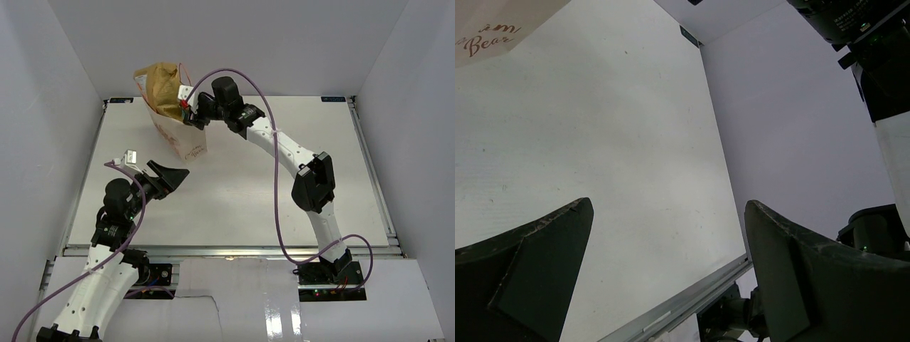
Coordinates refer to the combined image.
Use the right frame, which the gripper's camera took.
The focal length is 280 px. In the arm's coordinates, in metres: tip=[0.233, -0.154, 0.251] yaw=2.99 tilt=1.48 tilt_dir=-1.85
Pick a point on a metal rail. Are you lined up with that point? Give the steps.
Metal rail: pixel (669, 313)
Where the gripper would land if it went straight down: (470, 259)
Error right in the picture ≈ 0.322 m
Error up in the picture ≈ -0.028 m
Picture right, in the arm's axes = (cos(yaw), sin(yaw)) = (cos(2.99), sin(2.99)) = (-0.989, 0.151)
Picture up, in the arm's axes = (-sin(yaw), cos(yaw)) = (-0.151, -0.989)
Move = error right × picture right + error up × picture up = 0.322 × (-0.989, 0.151) + (-0.028) × (-0.151, -0.989) = (-0.314, 0.076) m
Target = tip + move = (0.233, -0.154) + (-0.314, 0.076) = (-0.081, -0.078) m
Length of the move = √((-0.314)² + 0.076²) = 0.323 m
Lined up (within 0.02 m)? 0.323 ≥ 0.02, so no
